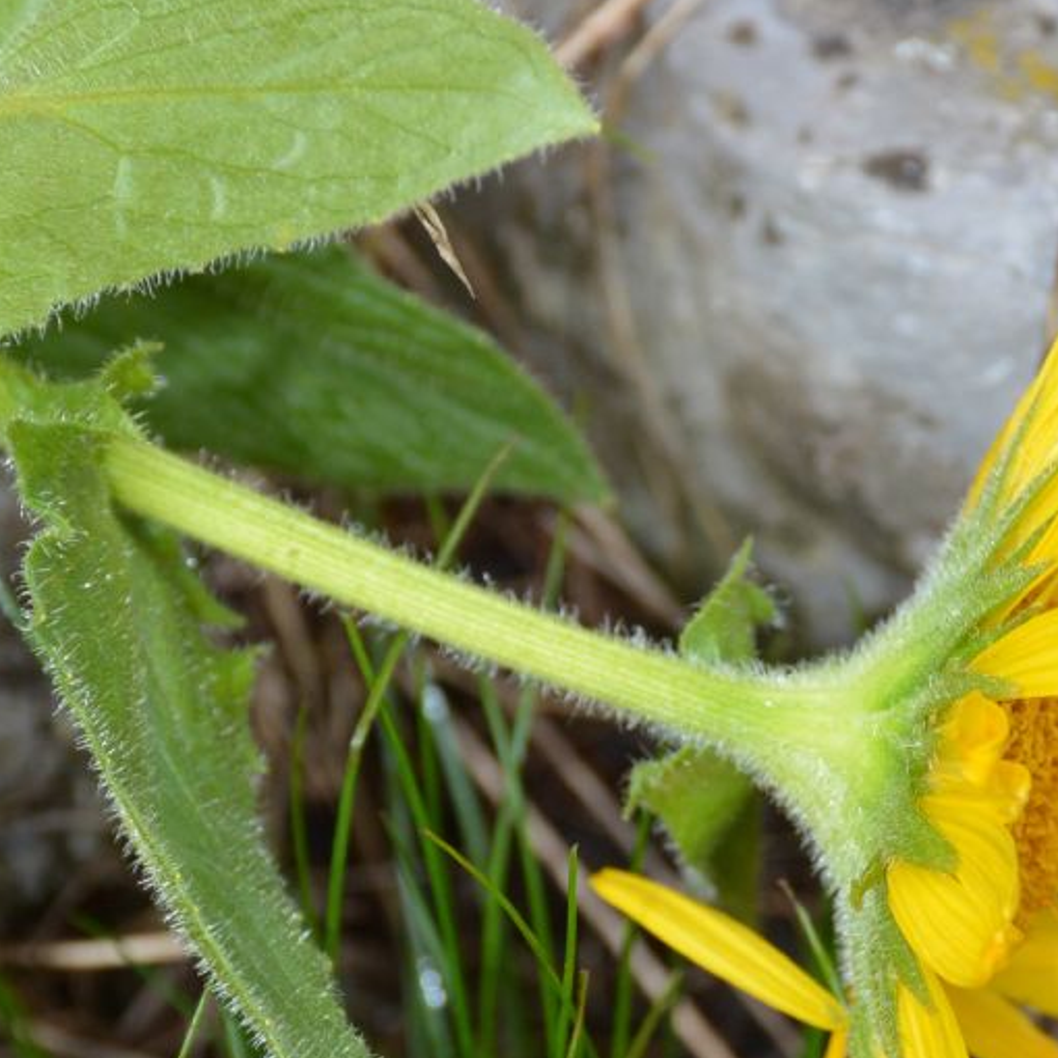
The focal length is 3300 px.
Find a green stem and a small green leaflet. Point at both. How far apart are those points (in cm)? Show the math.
Green stem: pixel (486, 617), depth ≈ 16.1 cm
Small green leaflet: pixel (133, 152), depth ≈ 16.0 cm
Difference across the image ≈ 2.8 cm
Depth difference = 16.1 - 16.0 = 0.1 cm
Total distance = √(difference across the image² + depth difference²) = √(2.8² + 0.1²) = 2.8 cm
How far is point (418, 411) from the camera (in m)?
0.190
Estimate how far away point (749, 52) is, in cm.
19.7
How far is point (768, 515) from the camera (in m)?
0.204
